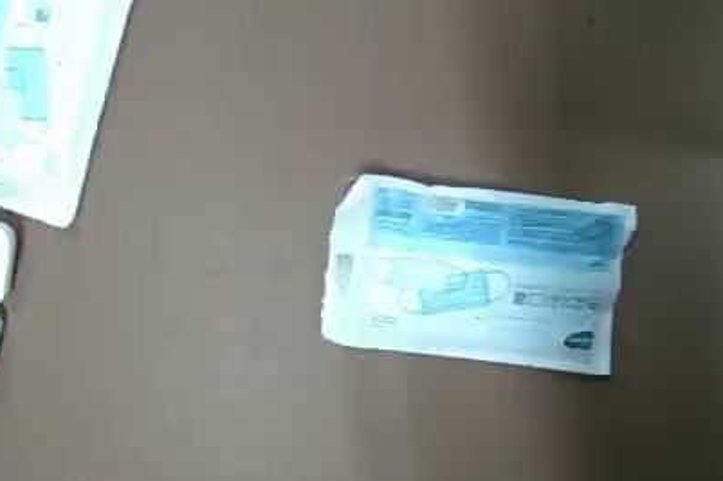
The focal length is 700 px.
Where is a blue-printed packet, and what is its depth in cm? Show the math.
Position in the image: (455, 272)
Endpoints: (329, 256), (619, 291)
Apparent size = √((619 - 329)² + (291 - 256)²) = 292 px
Real size ≈ 24.1 cm
Depth = focal length · real size / apparent size = 700 · 24.1 / 292 = 57.8 cm
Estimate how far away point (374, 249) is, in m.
0.572
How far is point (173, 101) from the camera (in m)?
0.567
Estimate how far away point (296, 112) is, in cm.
56.5
